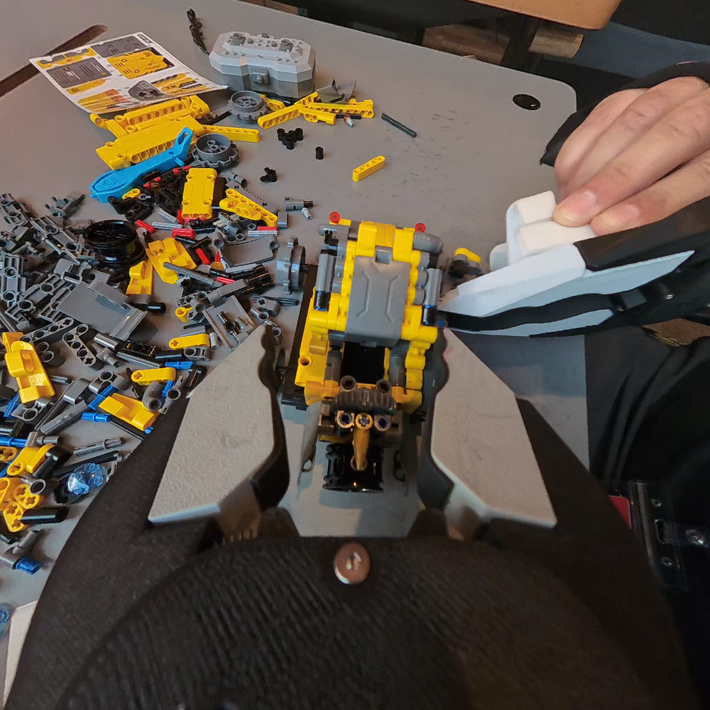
What's the camera's distance to the spot at (150, 216)? Use a full sentence. The spot at (150, 216) lies at roughly 24.9 centimetres from the camera.
For this image, determine the depth of the spot at (519, 287). Use a full sentence. Seen from the camera, the spot at (519, 287) lies at a depth of 13.5 centimetres.
The spot at (150, 216) to the spot at (363, 339), how far? Use a full sentence. Between the spot at (150, 216) and the spot at (363, 339), the distance is 23.6 centimetres.
How far is the spot at (473, 185) located from the spot at (519, 287)? Use a full sentence. Taking depth into account, the spot at (473, 185) and the spot at (519, 287) are 21.9 centimetres apart.
Report the depth value at the spot at (473, 185). Use a full sentence. In this image, the depth of the spot at (473, 185) is roughly 29.9 centimetres.
Is the spot at (429, 218) nearer than 50 centimetres to the camera or not? Write 1 for yes and 0 for no. 1
Does the spot at (363, 339) lie farther from the camera than the spot at (235, 171)? Write 1 for yes and 0 for no. 0
Estimate how far from the lens the spot at (169, 121) is. Use a full sentence. Measured from the camera, the spot at (169, 121) is 27.4 centimetres away.
